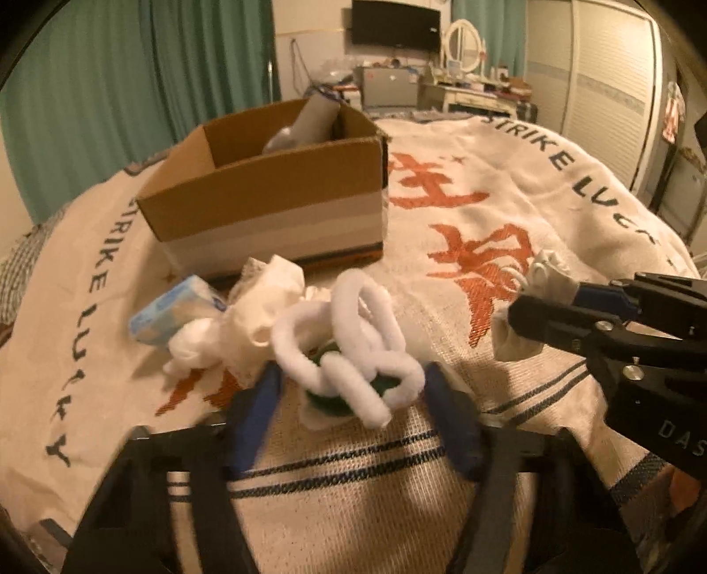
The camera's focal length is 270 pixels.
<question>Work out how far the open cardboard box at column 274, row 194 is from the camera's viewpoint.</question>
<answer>16.4 cm.</answer>
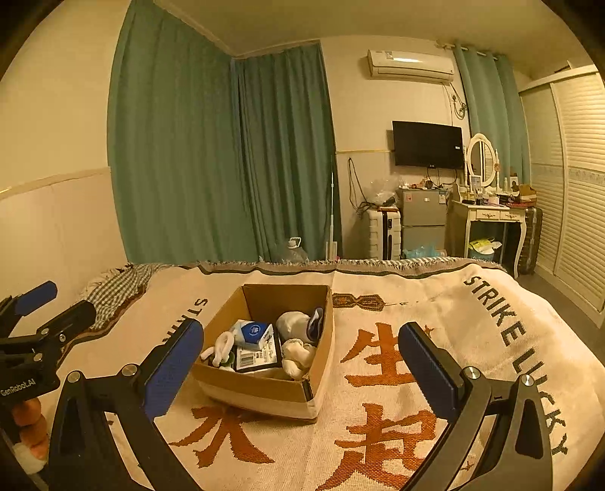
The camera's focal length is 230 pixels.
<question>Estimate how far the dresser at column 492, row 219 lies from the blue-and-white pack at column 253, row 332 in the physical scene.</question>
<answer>210.3 cm.</answer>
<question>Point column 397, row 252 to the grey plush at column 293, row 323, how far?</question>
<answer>162.8 cm.</answer>
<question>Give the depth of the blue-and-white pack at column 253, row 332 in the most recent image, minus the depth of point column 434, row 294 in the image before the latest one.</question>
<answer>17.4 cm.</answer>
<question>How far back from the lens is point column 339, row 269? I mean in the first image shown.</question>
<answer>22.6 cm.</answer>
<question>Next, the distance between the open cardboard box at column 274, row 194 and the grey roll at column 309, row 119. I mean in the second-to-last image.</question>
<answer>15.3 cm.</answer>
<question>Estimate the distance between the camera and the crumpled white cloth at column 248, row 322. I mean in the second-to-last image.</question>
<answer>11.0 cm.</answer>
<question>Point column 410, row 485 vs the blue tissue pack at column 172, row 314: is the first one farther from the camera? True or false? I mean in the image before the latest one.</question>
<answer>False.</answer>
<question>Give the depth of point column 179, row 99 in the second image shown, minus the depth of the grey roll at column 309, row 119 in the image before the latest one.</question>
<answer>91.7 cm.</answer>
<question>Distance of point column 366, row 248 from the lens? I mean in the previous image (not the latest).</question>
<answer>22.2 cm.</answer>
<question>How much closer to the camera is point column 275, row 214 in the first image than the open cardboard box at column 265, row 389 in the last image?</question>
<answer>6.6 cm.</answer>
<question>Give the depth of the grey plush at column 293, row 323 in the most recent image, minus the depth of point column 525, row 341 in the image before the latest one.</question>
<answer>27.6 cm.</answer>
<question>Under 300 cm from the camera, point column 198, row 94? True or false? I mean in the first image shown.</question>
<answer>True.</answer>
